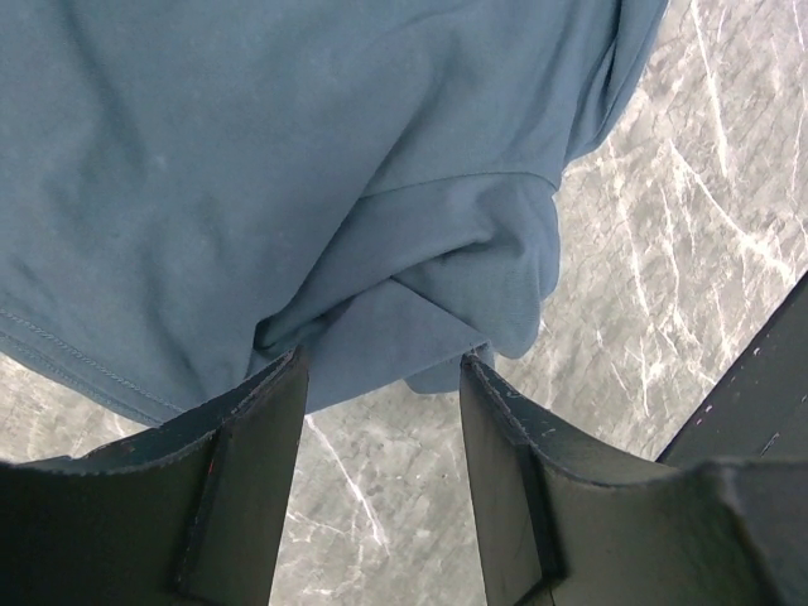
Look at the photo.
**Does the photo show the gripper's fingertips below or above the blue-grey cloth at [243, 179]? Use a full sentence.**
In the photo, the gripper's fingertips are below the blue-grey cloth at [243, 179].

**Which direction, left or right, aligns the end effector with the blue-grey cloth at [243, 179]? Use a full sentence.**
The blue-grey cloth at [243, 179] is positioned to the gripper's left.

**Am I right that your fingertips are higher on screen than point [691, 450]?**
Yes.

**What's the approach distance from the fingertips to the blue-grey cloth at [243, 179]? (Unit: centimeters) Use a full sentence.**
In the pointing direction, the distance still to close between the jaws and the blue-grey cloth at [243, 179] is 9.4 cm.

